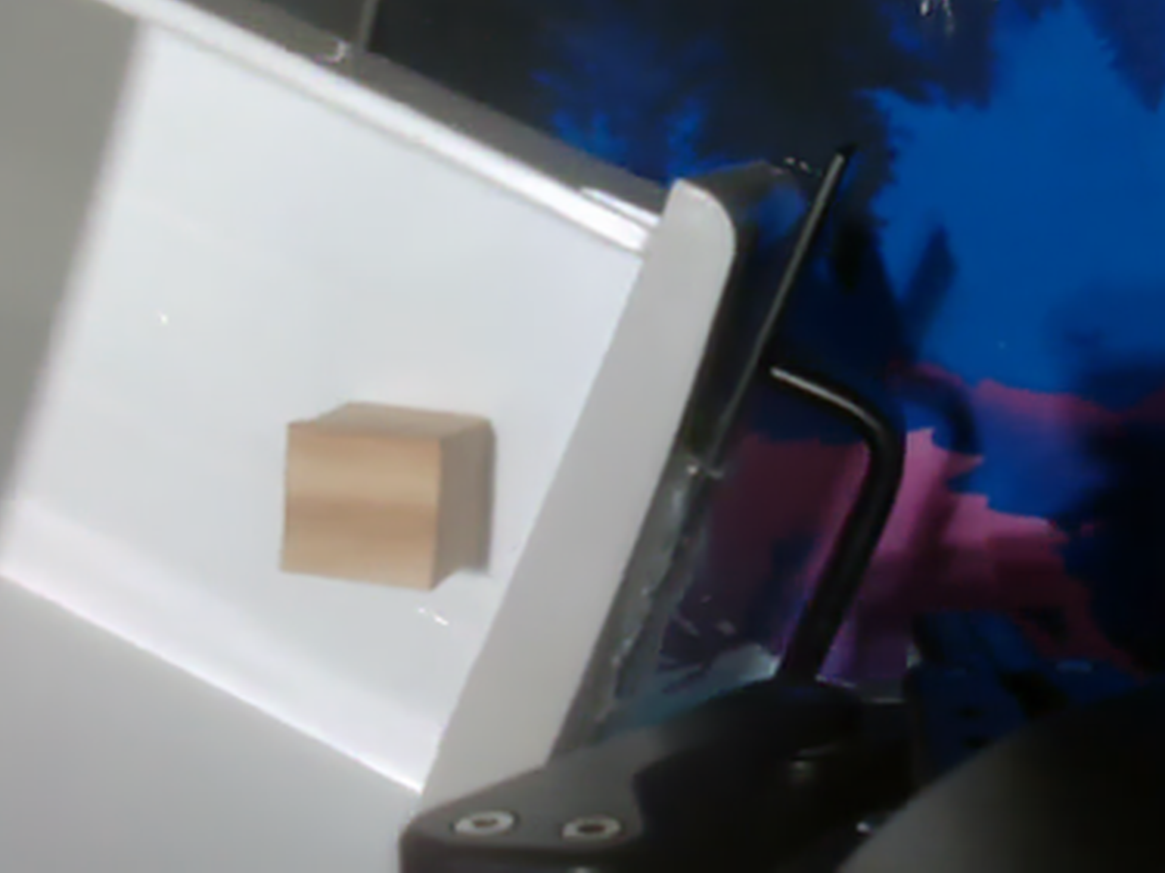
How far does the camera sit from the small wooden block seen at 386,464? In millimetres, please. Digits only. 266
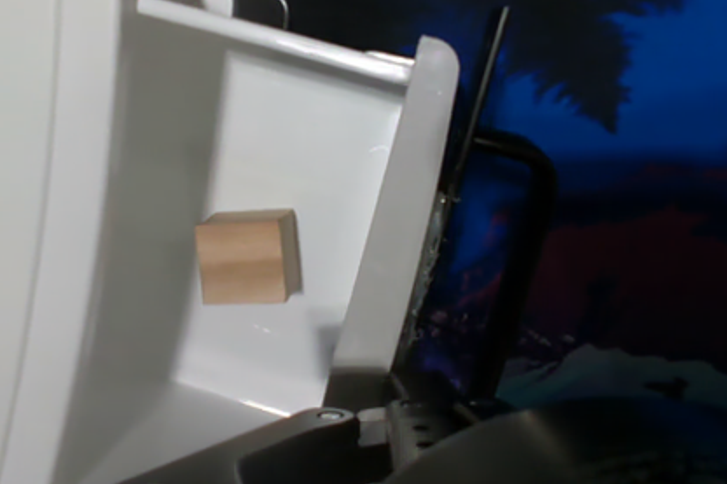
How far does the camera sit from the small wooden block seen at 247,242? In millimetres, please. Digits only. 284
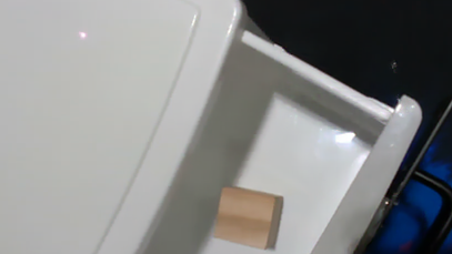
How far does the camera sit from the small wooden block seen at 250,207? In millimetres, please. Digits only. 272
